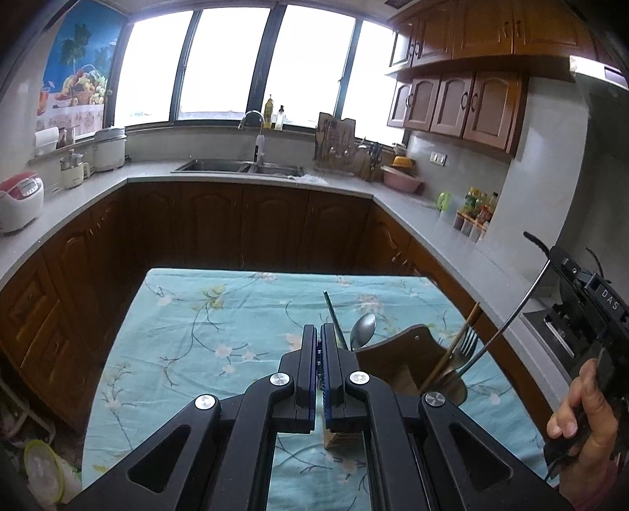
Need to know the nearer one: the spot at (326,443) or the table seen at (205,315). spot at (326,443)
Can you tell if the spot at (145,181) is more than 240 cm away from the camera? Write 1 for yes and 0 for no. 0
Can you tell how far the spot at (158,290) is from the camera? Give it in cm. 46.9
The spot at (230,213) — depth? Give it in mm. 1290
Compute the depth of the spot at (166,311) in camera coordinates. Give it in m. 0.429
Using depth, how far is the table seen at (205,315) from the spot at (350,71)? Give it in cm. 193.9
